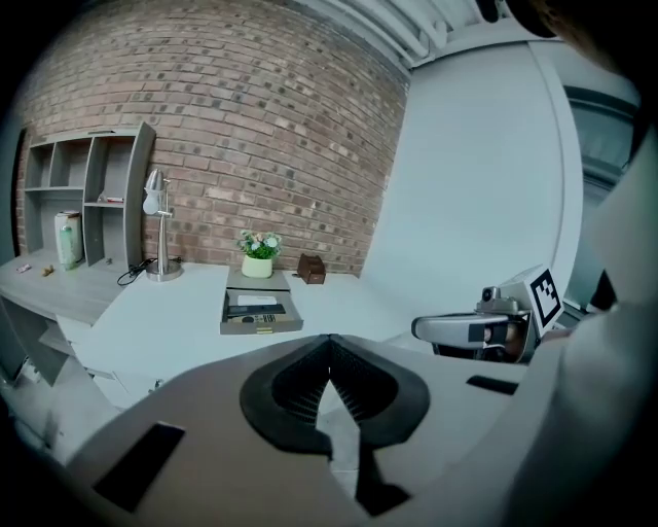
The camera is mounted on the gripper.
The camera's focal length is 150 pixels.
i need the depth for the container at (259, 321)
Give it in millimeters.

Approximately 408 millimeters.

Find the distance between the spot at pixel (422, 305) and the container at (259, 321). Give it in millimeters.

It comes to 859 millimeters.

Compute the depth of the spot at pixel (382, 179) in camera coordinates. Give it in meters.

It's roughly 1.017 meters from the lens.

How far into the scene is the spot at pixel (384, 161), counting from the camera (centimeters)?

It's about 96.9 centimeters away.

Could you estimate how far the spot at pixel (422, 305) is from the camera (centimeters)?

I'd say 81.1 centimeters.

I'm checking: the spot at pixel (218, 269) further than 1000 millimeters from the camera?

No.

